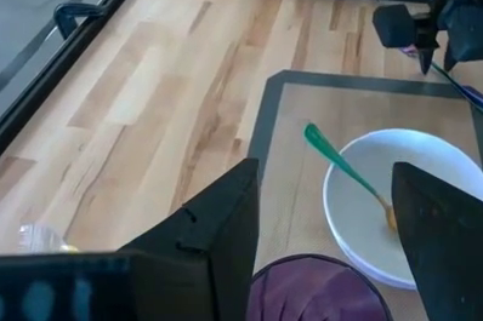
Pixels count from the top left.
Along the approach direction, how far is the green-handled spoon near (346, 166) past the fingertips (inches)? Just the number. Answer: 8.9
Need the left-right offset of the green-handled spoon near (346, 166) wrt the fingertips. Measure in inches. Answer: right 1.4
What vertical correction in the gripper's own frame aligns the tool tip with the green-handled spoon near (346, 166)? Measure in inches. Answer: down 4.7
